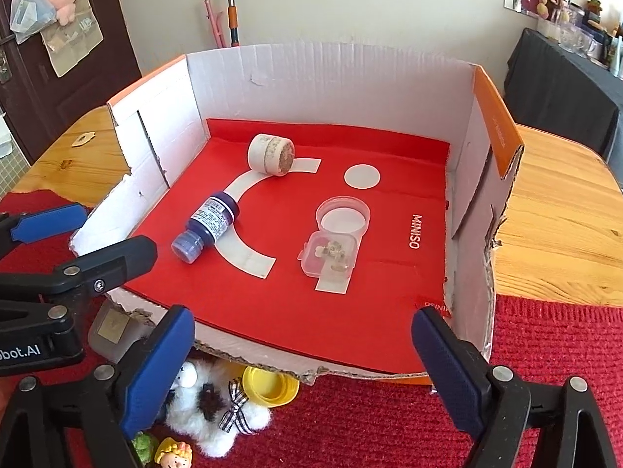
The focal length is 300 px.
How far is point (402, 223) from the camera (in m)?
0.227
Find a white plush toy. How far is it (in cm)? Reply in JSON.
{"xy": [187, 417], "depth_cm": 13.8}
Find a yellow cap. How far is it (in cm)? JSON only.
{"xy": [266, 389], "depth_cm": 14.9}
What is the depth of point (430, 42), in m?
0.940
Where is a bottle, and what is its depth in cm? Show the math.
Pixel: (211, 220)
Edges: (192, 215), (218, 239)
Size in pixels = √((218 − 192)² + (239 − 215)²) = 35 px
Real size ≈ 2.6 cm
Distance = focal length × real size ÷ size in pixels = 300 × 2.6 ÷ 35 = 22.3 cm
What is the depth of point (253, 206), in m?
0.256
